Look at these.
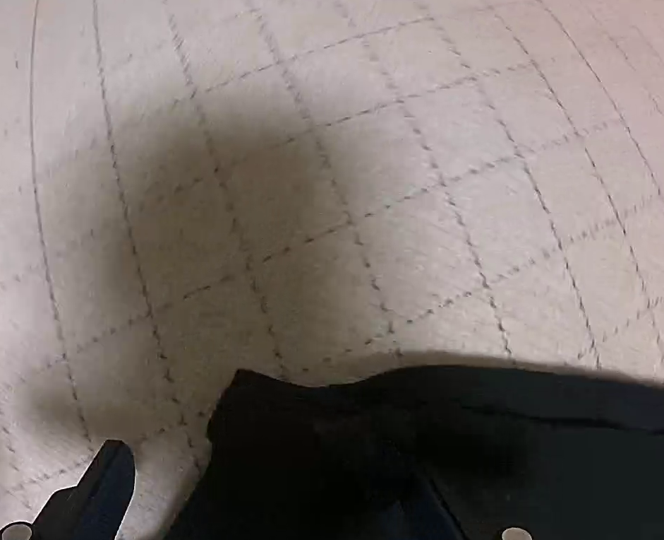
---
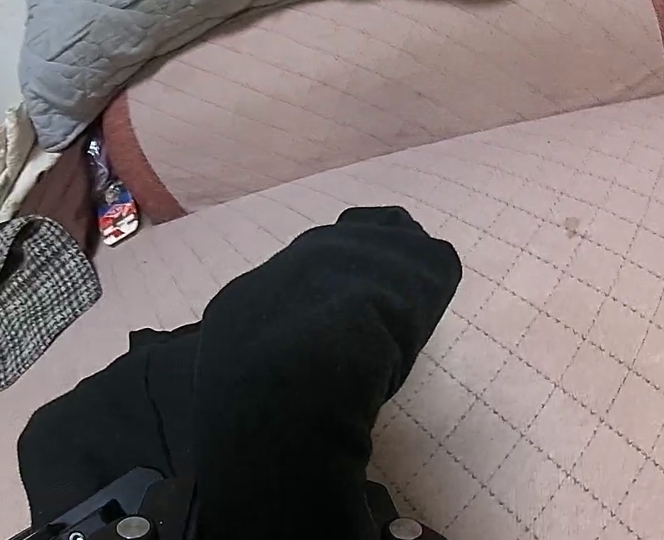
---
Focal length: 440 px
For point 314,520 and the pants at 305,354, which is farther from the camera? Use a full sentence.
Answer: As for point 314,520 and the pants at 305,354, the farther away is the pants at 305,354.
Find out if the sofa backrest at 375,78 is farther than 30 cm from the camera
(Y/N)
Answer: Y
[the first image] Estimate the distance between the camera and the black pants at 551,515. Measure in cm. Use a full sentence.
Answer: The photo places the black pants at 551,515 at a depth of 9.2 cm.
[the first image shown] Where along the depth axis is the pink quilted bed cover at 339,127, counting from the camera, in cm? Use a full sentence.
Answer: The camera sees the pink quilted bed cover at 339,127 at a depth of 12.5 cm.
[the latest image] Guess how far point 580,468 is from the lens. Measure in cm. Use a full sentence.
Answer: The distance from the camera to point 580,468 is 17.9 cm.
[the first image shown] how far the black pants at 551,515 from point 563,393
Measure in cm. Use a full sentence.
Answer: The estimated distance from point 563,393 to the black pants at 551,515 is 3.3 cm.
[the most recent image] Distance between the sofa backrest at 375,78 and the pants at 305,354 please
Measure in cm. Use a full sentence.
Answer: The distance of the sofa backrest at 375,78 from the pants at 305,354 is about 38.0 cm.
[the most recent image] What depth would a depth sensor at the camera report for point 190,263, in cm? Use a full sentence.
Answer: Looking through the camera, point 190,263 is about 44.7 cm away.
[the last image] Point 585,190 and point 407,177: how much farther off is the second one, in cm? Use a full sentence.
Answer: Taking point 585,190 as the reference, point 407,177 is farther away by 10.1 cm.
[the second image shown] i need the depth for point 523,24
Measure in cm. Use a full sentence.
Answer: Relative to the camera, point 523,24 sits at a depth of 34.1 cm.
